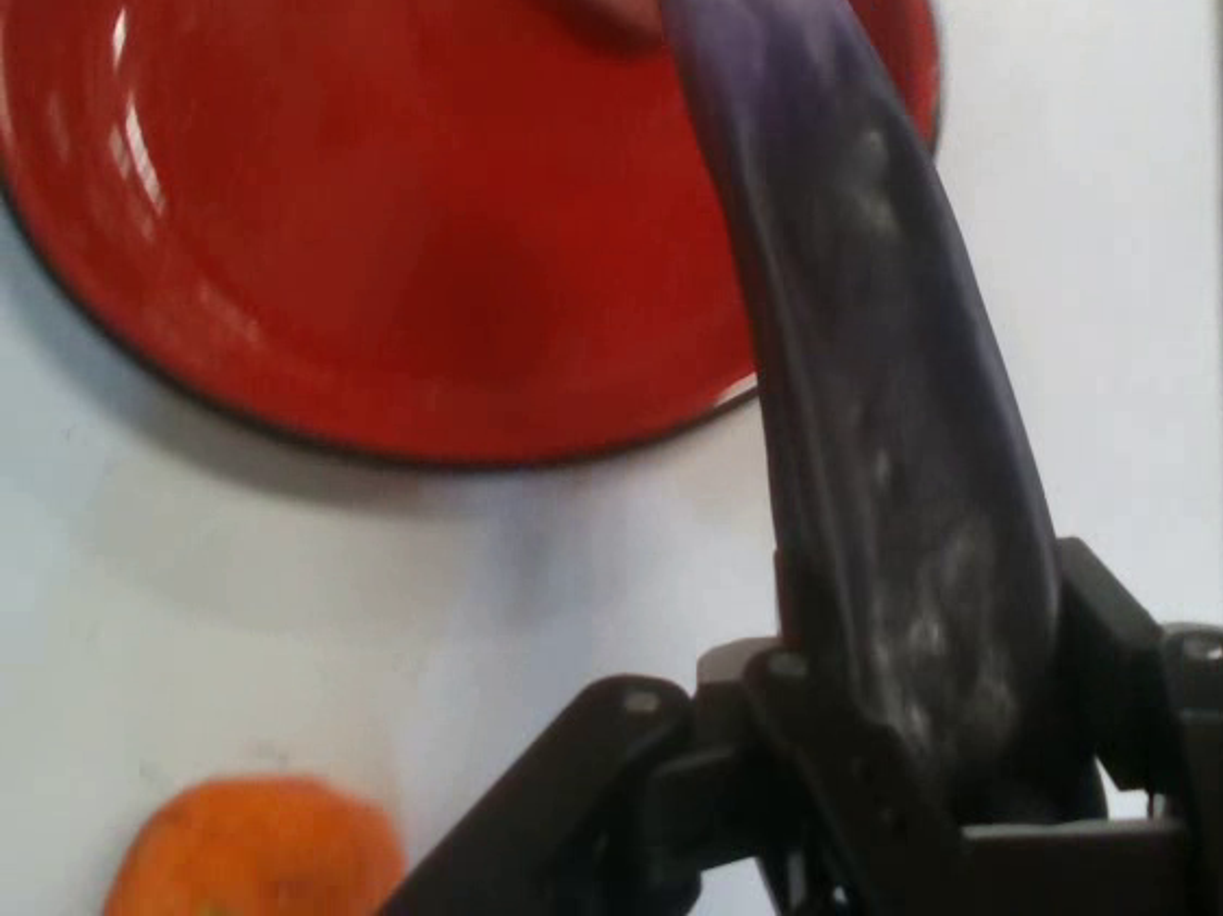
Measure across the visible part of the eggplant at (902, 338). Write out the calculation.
True span ≈ 3.1 cm
Edge pixels: (758, 367), (988, 321)
Span in pixels = √((988 - 758)² + (367 - 321)²) = 235 px
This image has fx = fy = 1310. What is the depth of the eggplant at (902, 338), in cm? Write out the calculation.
Depth = focal length × true span / span in pixels = 1310 × 3.1 / 235 = 17.3 cm
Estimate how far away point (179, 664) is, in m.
0.311
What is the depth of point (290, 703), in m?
0.312
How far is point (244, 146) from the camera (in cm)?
35.4
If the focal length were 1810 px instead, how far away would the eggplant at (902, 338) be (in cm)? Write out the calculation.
Depth = focal length × true span / span in pixels = 1810 × 3.1 / 235 = 23.9 cm
